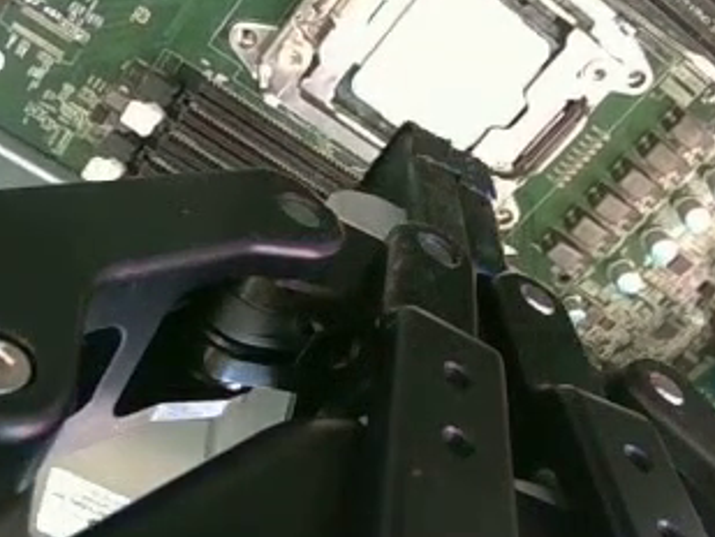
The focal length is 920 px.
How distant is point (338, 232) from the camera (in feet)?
0.38

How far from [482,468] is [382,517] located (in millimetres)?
14

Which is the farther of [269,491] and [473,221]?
[473,221]

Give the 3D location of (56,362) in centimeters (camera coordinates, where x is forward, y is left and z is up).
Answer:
(7.6, 2.5, -0.8)

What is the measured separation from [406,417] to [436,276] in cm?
3.6

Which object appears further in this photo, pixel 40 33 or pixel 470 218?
pixel 40 33

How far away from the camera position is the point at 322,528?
0.259 ft

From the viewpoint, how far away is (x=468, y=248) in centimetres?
13.6

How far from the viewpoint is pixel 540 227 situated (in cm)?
28.6

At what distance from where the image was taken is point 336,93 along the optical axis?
0.25 metres

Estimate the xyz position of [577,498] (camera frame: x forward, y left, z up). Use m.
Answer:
(0.093, -0.022, -0.023)

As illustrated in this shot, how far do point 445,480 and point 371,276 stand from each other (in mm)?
45

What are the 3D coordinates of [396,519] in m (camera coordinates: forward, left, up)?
(0.073, -0.003, -0.020)

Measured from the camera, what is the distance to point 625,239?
0.29 m

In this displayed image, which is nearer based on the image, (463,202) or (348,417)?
(348,417)

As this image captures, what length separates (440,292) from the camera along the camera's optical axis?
116mm

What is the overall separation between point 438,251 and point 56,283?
0.06 m

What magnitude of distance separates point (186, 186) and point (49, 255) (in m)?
0.02

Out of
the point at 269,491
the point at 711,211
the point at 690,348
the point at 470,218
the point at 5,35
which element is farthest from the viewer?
the point at 690,348

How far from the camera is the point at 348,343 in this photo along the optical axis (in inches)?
4.50

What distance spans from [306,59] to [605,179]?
0.324 feet

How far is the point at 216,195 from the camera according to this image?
0.355 feet

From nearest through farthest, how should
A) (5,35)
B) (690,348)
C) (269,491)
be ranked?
(269,491)
(5,35)
(690,348)
